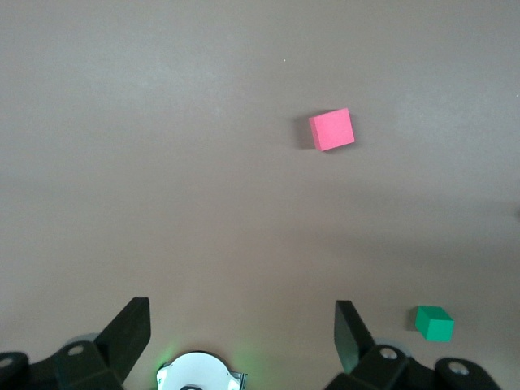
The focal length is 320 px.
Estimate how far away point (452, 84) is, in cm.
57.2
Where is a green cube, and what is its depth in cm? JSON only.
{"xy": [435, 322], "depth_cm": 62.6}
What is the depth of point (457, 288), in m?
0.664
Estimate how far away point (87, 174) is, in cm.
61.7
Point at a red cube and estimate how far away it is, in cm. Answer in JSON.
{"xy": [332, 131], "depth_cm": 53.7}
